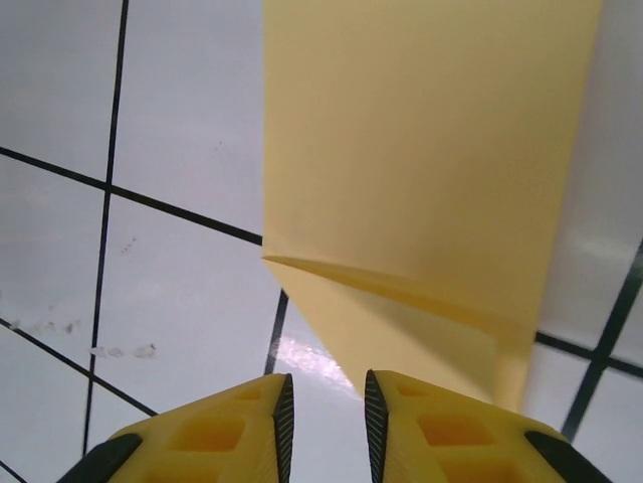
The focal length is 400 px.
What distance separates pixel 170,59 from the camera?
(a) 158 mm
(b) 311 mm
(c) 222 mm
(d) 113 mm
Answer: a
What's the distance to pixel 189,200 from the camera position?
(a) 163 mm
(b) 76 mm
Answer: a
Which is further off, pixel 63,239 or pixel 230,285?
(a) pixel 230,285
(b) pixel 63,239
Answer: b
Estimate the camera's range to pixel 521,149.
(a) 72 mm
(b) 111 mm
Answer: b
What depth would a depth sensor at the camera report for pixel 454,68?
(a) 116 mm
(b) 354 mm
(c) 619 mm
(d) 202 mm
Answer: a
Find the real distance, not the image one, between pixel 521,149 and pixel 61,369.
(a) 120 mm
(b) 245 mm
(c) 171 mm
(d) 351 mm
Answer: b
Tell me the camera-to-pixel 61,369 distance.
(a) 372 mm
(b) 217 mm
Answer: b
